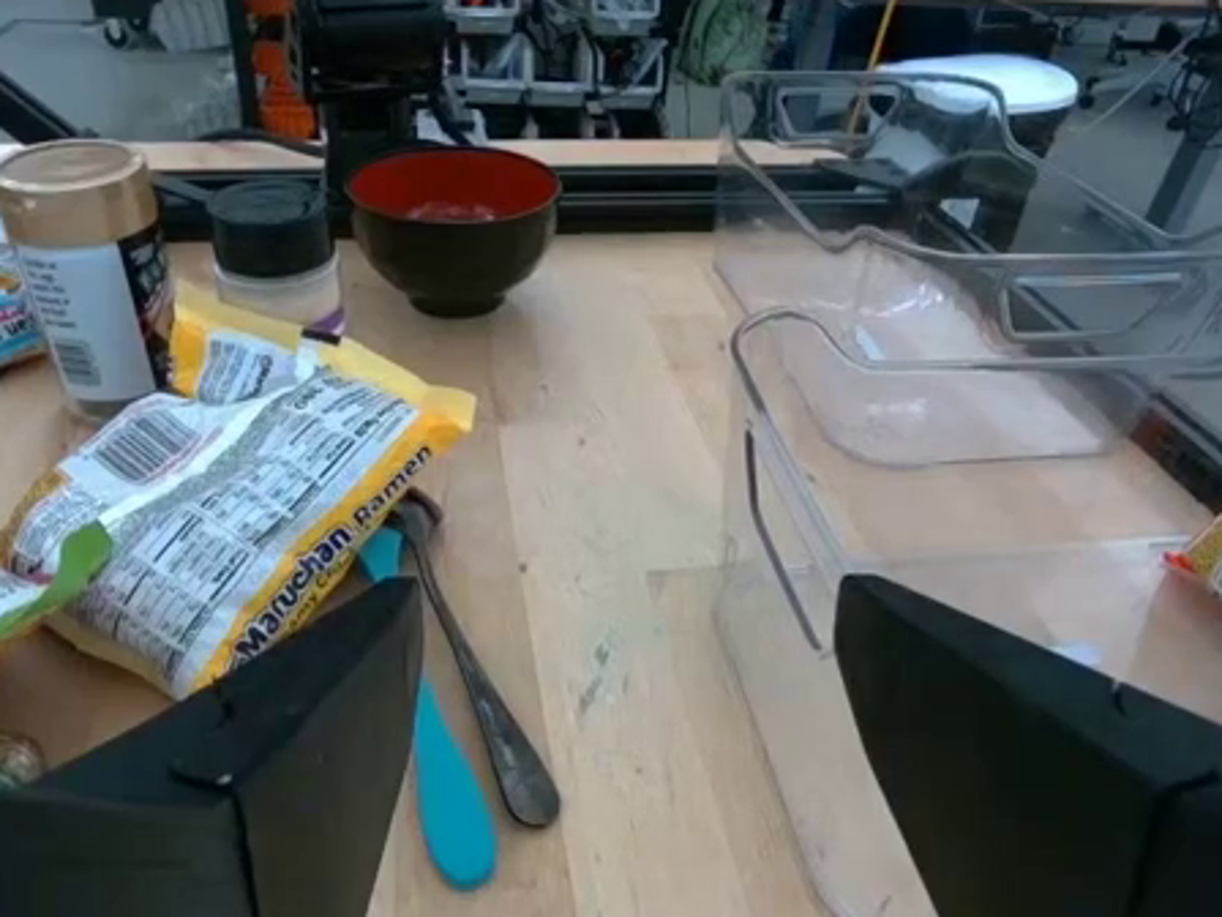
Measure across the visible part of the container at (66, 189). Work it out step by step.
Real size ≈ 5.6 cm
Edge pixels: (27, 297), (161, 243)
Apparent size = √((161 − 27)² + (297 − 243)²) = 144 px
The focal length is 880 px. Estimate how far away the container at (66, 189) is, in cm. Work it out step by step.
Depth = focal length × real size ÷ apparent size = 880 × 5.6 ÷ 144 = 34.2 cm
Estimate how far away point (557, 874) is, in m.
0.242
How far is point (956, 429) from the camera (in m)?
0.403
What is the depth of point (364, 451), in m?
0.301
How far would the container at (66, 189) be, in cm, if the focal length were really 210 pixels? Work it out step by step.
Depth = focal length × real size ÷ apparent size = 210 × 5.6 ÷ 144 = 8.2 cm
